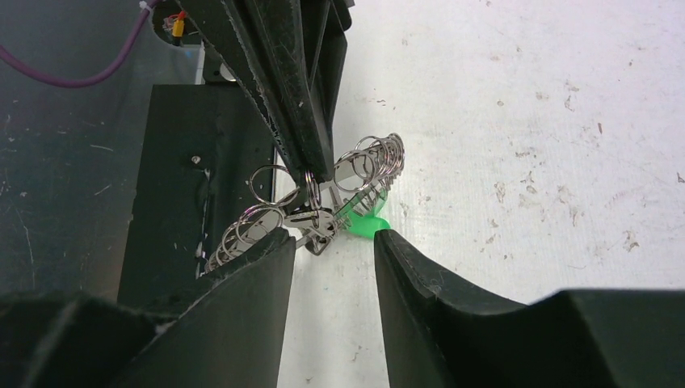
### The point at x=666, y=132 is how far from the camera? Give it in cm.
37.4 centimetres

### i need the depth for the point at x=55, y=70
Give it in cm.
38.1 centimetres

### Give me the depth of the point at x=50, y=176. Give it in cm.
34.7 centimetres

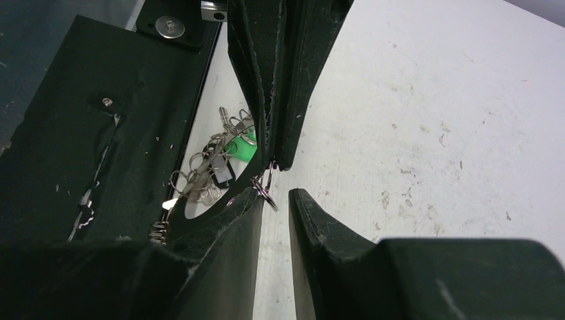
### The point at x=336, y=191 is how far from the camera? Give it in cm.
31.6 centimetres

### i need the depth for the point at x=170, y=120
Give it in cm.
28.6 centimetres

### Give me the depth of the point at x=46, y=135. Give it in cm.
24.8 centimetres

